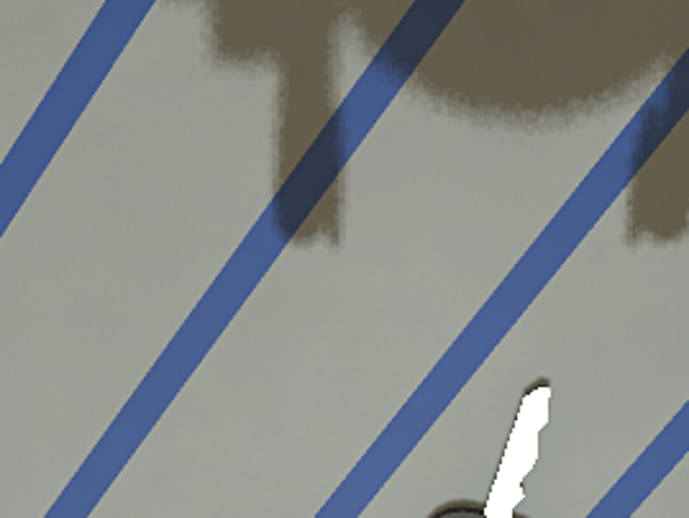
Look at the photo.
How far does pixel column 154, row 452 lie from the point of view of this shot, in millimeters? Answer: Its depth is about 194 millimeters.
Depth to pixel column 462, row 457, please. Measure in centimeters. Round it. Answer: Roughly 19 centimeters from the viewpoint.
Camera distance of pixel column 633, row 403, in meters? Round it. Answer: 0.18 meters from the camera.
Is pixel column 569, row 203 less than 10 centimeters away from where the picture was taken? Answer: No.
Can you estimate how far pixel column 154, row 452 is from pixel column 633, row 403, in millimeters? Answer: About 91 millimeters, straight-line.
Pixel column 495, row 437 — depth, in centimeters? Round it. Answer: Close to 19 centimeters.
